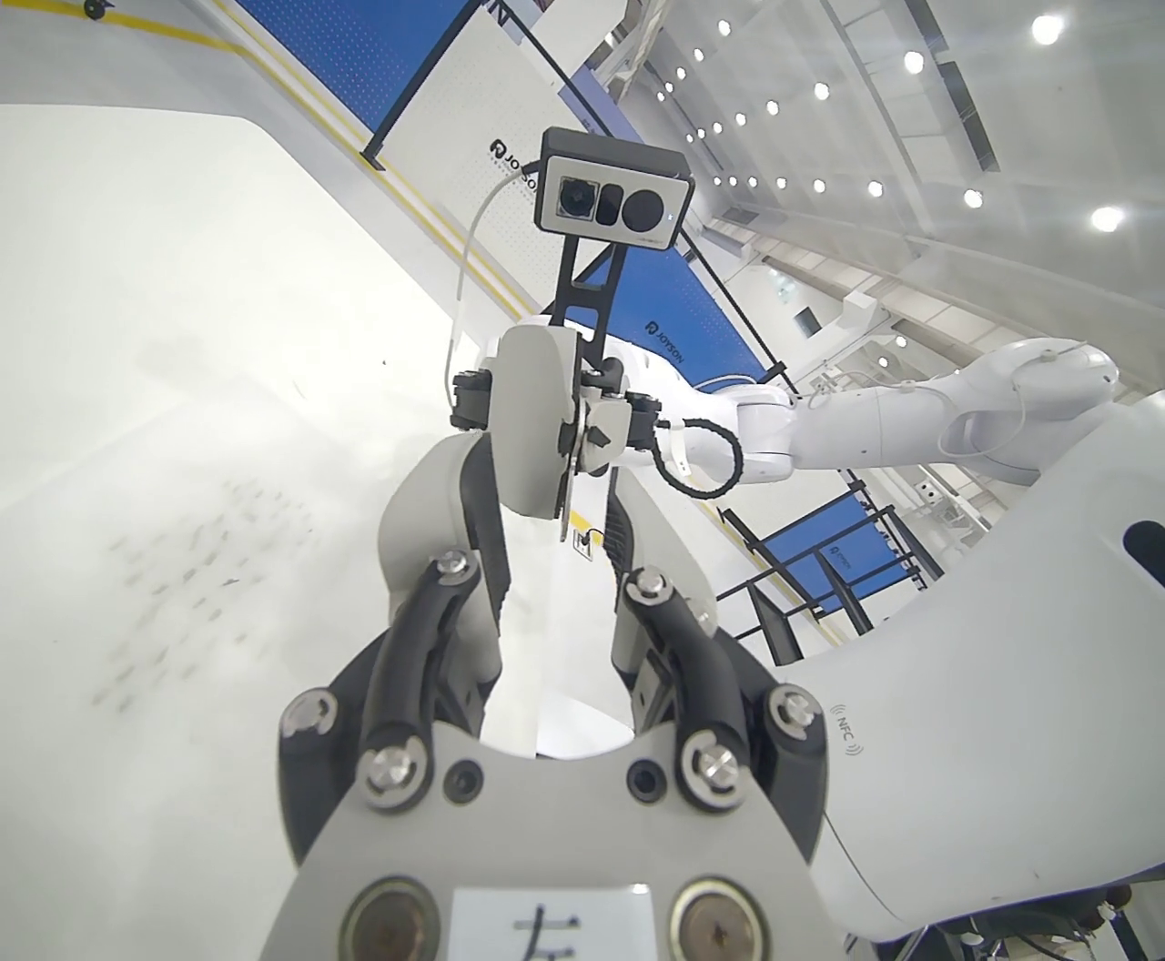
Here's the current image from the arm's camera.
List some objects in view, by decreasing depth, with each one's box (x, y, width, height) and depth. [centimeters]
- blue partition panel: [764, 495, 144, 118]; 360.3 cm
- blue partition panel: [567, 248, 198, 137]; 321.7 cm
- white partition panel: [380, 8, 202, 300]; 259.3 cm
- blue partition panel: [239, 0, 240, 130]; 243.3 cm
- black metal frame: [747, 584, 57, 82]; 203.3 cm

